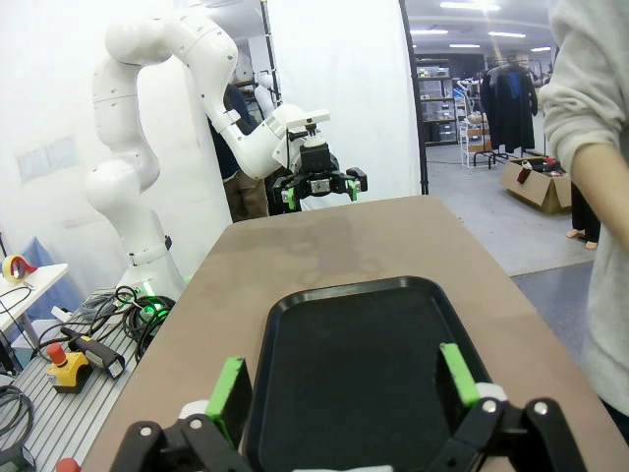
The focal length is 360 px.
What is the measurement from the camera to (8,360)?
1.181 m

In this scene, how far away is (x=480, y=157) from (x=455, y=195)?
57.12 inches

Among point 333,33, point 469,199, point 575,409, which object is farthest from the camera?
point 469,199

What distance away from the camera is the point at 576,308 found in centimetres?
156.0

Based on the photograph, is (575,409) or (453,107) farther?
(453,107)

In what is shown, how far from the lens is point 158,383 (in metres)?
0.427

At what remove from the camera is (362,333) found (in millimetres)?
448

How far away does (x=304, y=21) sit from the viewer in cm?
201.6

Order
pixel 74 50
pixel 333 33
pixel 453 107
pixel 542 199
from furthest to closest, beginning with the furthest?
pixel 453 107, pixel 542 199, pixel 333 33, pixel 74 50

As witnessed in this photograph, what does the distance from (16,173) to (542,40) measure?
7.362m

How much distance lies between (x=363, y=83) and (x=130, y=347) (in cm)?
208.6

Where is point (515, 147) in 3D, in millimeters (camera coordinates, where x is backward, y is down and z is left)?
(-3605, -1177, -2442)

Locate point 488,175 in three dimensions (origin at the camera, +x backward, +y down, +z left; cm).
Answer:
(-388.0, -86.5, -218.6)

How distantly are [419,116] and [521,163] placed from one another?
1.484m

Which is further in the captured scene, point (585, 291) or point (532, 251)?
point (532, 251)

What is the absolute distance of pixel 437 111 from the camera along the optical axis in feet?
17.107

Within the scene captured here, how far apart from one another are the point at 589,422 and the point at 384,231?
0.551 meters

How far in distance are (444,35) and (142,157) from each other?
5653 millimetres

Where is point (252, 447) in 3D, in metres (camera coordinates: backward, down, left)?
(-0.314, 0.198, 0.055)

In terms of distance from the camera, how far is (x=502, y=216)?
110.06 inches

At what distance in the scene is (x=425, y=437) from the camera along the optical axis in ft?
0.938

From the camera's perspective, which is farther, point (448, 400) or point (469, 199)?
point (469, 199)

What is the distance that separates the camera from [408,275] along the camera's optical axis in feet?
1.716
